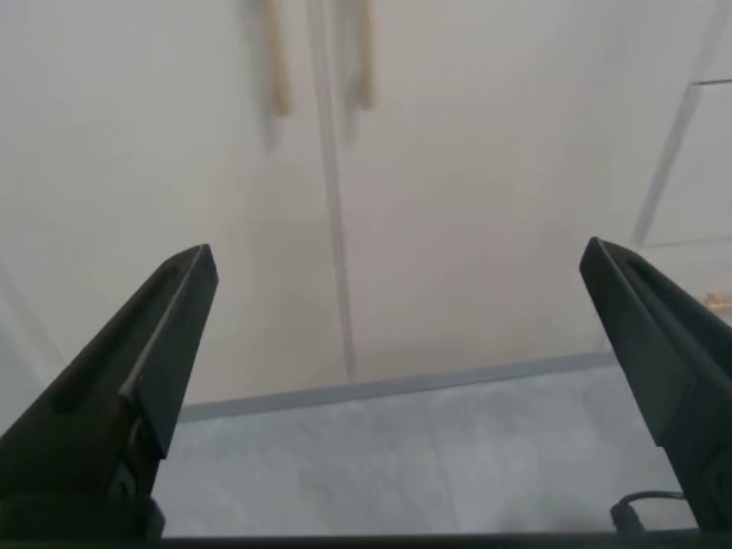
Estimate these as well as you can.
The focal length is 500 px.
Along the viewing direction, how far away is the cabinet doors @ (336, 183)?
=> I'd say 21.8 inches.
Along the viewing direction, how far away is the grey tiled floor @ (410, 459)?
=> I'd say 31.7 inches.
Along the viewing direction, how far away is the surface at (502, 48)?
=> I'd say 19.3 inches.
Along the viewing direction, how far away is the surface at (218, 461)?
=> I'd say 31.8 inches.
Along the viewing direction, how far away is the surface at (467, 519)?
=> I'd say 29.0 inches.
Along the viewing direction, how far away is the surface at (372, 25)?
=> I'd say 17.8 inches.
